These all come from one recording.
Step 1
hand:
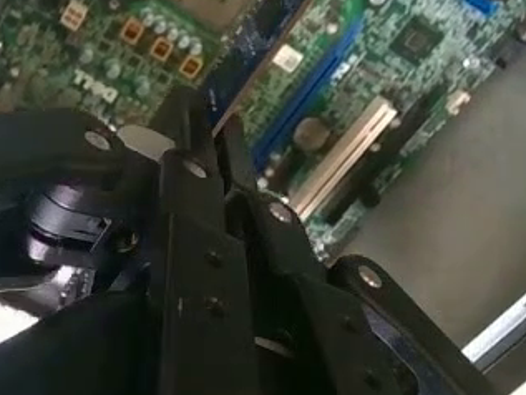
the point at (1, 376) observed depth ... 2.6 inches
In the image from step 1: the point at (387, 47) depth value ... 14.1 inches
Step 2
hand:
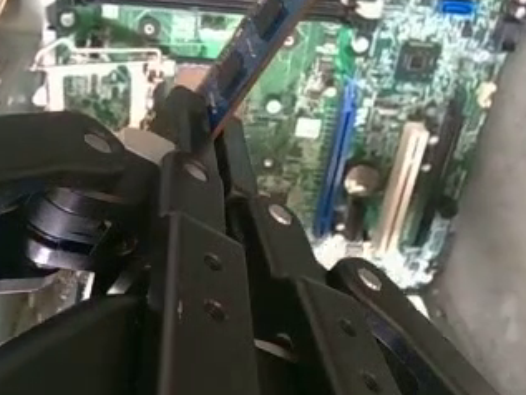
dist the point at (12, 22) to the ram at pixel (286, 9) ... 9.9 inches
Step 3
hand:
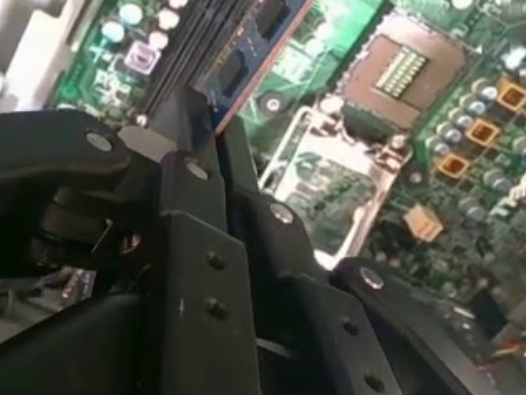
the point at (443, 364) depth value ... 4.1 inches
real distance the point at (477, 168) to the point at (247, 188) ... 7.5 inches
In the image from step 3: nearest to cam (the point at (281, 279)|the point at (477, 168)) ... the point at (281, 279)
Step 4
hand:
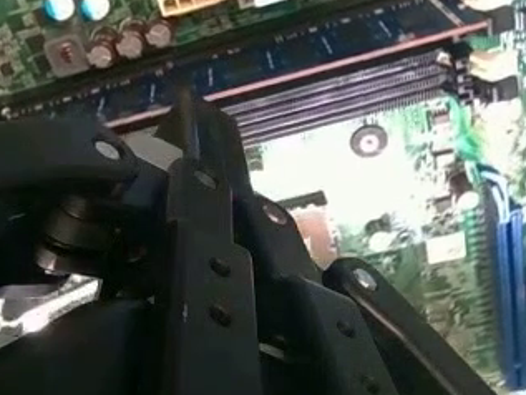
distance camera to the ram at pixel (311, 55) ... 6.6 inches
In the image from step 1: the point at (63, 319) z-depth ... 3.1 inches
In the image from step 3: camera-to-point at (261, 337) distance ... 4.0 inches
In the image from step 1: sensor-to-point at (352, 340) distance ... 3.6 inches
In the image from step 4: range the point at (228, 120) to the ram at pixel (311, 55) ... 1.3 inches
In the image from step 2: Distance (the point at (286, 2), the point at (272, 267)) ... 2.4 inches
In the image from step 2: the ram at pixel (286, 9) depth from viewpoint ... 5.4 inches
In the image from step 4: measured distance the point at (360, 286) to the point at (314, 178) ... 4.3 inches
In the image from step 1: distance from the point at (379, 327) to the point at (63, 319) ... 2.1 inches
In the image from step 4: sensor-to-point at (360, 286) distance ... 4.5 inches
